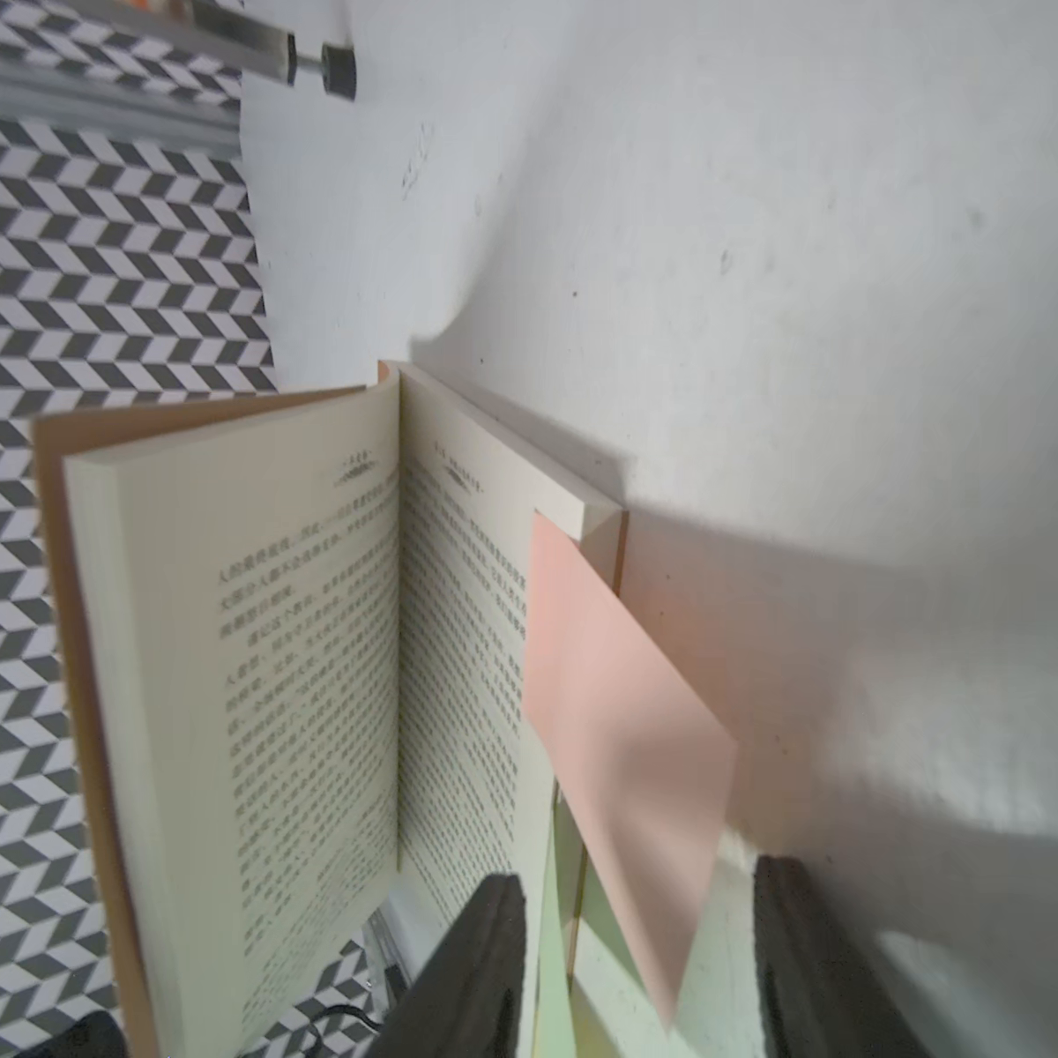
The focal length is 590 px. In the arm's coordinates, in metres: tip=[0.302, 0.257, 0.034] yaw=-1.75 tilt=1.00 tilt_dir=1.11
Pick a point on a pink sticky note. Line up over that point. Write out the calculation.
Pink sticky note: at (616, 724)
Spot straight below the gripper: (580, 880)
Gap right in the picture ≈ -0.011 m (as if seen from straight overhead; perspective puts the point's pixel right of the landing spot)
Gap up in the picture ≈ 0.016 m
Picture right, in the arm's axes = (cos(yaw), sin(yaw)) = (cos(-1.75), sin(-1.75)) = (-0.178, -0.984)
Picture up, in the arm's axes = (-sin(yaw), cos(yaw)) = (0.984, -0.178)
Move = gap right × picture right + gap up × picture up = -0.011 × (-0.178, -0.984) + 0.016 × (0.984, -0.178) = (0.018, 0.008) m
Goal = tip + move = (0.302, 0.257) + (0.018, 0.008) = (0.320, 0.265) m
Length of the move = √(0.018² + 0.008²) = 0.01970 m
Lined up before the move (within 0.02 m)? 0.01970 < 0.02, so yes
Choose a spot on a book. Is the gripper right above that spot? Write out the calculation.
Book: at (297, 642)
Spot straight below the gripper: (580, 880)
Gap right in the picture ≈ -0.097 m
Gap up in the picture ≈ 0.011 m
Picture right, in the arm's axes = (cos(yaw), sin(yaw)) = (cos(-1.75), sin(-1.75)) = (-0.178, -0.984)
Picture up, in the arm's axes = (-sin(yaw), cos(yaw)) = (0.984, -0.178)
Move = gap right × picture right + gap up × picture up = -0.097 × (-0.178, -0.984) + 0.011 × (0.984, -0.178) = (0.028, 0.093) m
Goal = tip + move = (0.302, 0.257) + (0.028, 0.093) = (0.330, 0.350) m
Length of the move = √(0.028² + 0.093²) = 0.097 m
Lined up (within 0.02 m)? 0.097 ≥ 0.02, so no
